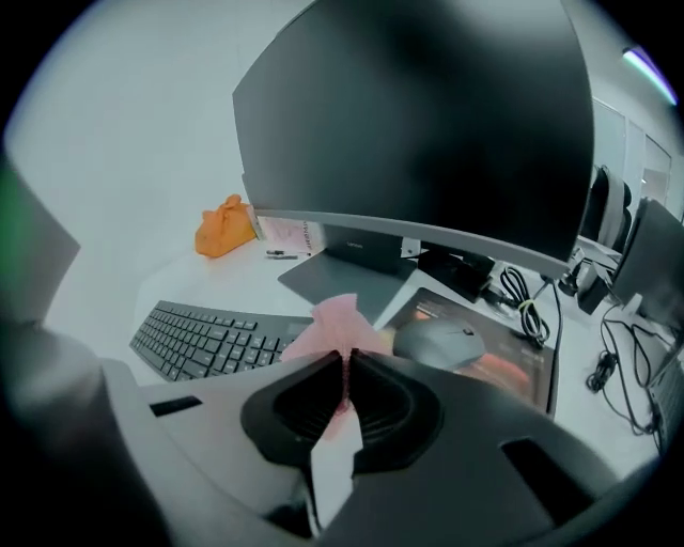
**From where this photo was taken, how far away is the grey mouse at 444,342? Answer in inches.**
5.4in.

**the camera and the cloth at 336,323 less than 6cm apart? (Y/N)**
N.

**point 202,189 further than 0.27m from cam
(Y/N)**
Y.

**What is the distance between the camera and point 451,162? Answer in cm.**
9.7cm.

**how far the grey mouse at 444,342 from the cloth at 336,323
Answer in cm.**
11.4cm.

